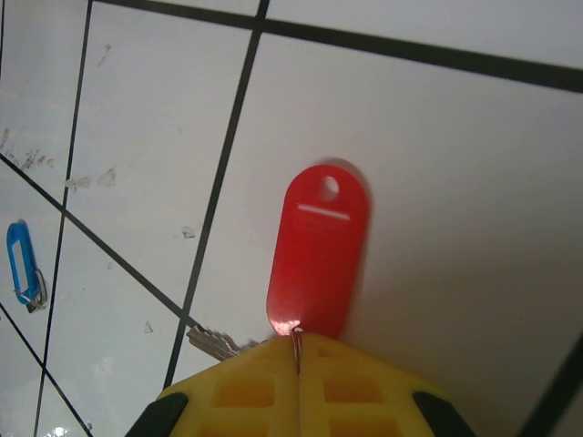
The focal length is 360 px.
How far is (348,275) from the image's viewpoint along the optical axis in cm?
9.0

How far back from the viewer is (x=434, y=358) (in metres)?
0.081

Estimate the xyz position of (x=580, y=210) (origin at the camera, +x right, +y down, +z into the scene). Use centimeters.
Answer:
(5.2, -0.2, 6.5)

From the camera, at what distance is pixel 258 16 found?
4.05 inches

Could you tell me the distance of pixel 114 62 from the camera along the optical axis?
0.479ft

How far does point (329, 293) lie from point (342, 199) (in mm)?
24

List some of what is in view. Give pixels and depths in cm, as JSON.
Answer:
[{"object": "red tag", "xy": [319, 256], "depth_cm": 9.3}]

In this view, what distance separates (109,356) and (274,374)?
0.128m

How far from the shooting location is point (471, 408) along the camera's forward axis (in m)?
0.077

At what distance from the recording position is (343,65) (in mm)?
89

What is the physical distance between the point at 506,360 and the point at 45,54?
231 mm

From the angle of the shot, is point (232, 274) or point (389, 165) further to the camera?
point (232, 274)

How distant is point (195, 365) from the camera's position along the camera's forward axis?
0.129 m

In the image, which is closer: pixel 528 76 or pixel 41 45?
pixel 528 76

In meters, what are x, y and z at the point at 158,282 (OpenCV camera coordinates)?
(-0.052, 0.023, 0.139)

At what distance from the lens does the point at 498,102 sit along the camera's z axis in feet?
0.232

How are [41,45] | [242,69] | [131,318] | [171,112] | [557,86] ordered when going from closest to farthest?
[557,86], [242,69], [171,112], [131,318], [41,45]

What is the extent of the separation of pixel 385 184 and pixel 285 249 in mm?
32
